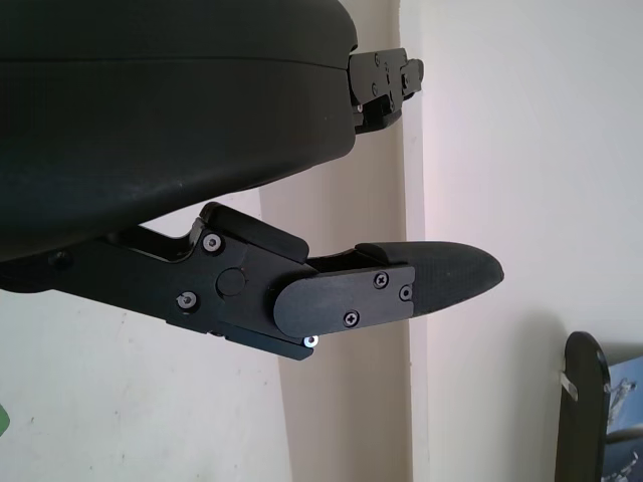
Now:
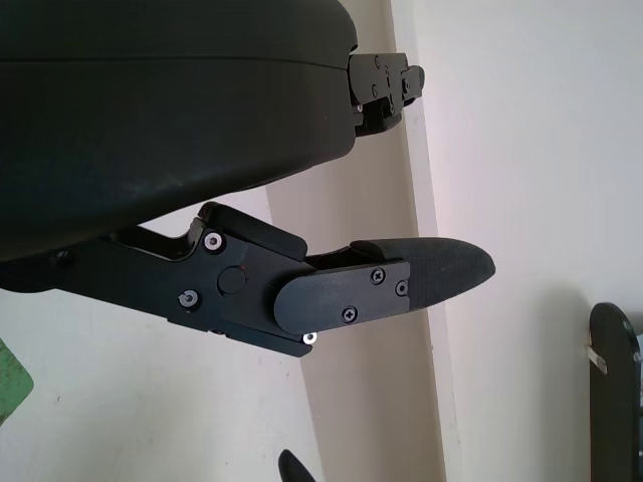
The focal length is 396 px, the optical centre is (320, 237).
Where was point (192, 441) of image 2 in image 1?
[165, 455]
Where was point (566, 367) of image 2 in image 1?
[539, 390]
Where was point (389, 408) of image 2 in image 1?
[364, 420]
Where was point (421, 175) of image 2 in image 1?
[412, 194]
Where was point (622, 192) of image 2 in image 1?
[605, 225]
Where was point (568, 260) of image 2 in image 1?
[548, 288]
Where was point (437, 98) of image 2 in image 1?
[433, 119]
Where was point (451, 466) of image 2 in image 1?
[421, 480]
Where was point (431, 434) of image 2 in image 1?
[404, 447]
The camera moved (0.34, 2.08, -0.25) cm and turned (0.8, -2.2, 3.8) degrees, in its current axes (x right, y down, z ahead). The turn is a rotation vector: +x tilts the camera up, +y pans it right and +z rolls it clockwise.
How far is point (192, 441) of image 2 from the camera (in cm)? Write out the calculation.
In image 1: (165, 455)
Lens distortion: small
Corrected for the turn = (165, 455) rotated by (-0.8, 2.2, -3.8) degrees = (196, 469)
Disparity in y = 469 − 441 = 28 px
Pixels from centre = 469 − 237 = 232 px
Depth = (focal length × move down − pixels from centre × move ahead) / disparity = (396 × 2.08 − 232 × (-0.25)) / 28 = (823.68 − (-58)) / 28 = 881.68 / 28 = 31.5 cm
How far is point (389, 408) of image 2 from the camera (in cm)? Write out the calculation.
In image 1: (364, 420)
Lens distortion: small
Corrected for the turn = (364, 420) rotated by (-0.8, 2.2, -3.8) degrees = (392, 424)
Disparity in y = 424 − 408 = 16 px
Pixels from centre = 424 − 237 = 187 px
Depth = (focal length × move down − pixels from centre × move ahead) / disparity = (396 × 2.08 − 187 × (-0.25)) / 16 = (823.68 − (-46.75)) / 16 = 870.43 / 16 = 54.4 cm
